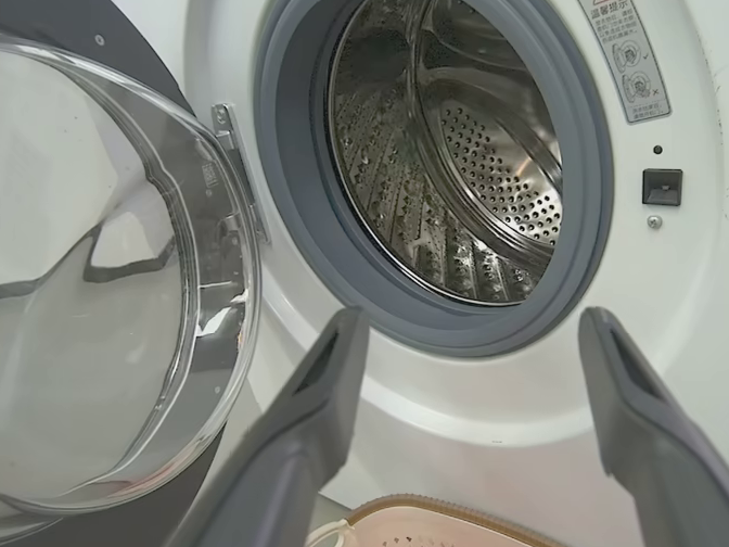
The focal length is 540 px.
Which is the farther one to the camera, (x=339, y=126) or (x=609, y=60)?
(x=339, y=126)

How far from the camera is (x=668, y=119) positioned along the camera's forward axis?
0.271m

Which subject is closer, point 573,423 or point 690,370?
point 690,370

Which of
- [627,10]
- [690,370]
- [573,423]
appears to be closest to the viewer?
[627,10]

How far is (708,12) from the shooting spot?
0.222 metres

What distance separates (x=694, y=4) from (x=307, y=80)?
342 millimetres

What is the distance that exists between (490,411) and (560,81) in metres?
0.293

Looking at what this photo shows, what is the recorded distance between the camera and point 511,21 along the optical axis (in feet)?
0.990

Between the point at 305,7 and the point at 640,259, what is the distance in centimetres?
30.9

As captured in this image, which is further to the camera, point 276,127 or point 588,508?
point 276,127

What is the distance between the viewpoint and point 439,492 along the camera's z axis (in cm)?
54.0

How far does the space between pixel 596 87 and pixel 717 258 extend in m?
0.122

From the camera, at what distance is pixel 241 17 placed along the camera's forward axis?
1.501 feet

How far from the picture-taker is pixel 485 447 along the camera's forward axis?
0.465 meters

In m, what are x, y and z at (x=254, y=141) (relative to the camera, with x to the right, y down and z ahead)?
(-0.106, -0.127, 0.524)

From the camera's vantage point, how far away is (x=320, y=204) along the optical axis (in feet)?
1.799

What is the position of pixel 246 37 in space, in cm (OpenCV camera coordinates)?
(-10.3, -20.5, 46.5)

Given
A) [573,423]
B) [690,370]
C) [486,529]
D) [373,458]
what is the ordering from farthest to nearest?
[373,458] → [486,529] → [573,423] → [690,370]

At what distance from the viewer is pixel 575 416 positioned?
0.402m

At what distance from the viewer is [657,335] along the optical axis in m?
0.329

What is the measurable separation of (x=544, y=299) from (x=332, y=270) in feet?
0.748

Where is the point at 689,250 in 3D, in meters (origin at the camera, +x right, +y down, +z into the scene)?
(0.194, -0.013, 0.293)

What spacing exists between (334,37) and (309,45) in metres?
0.027
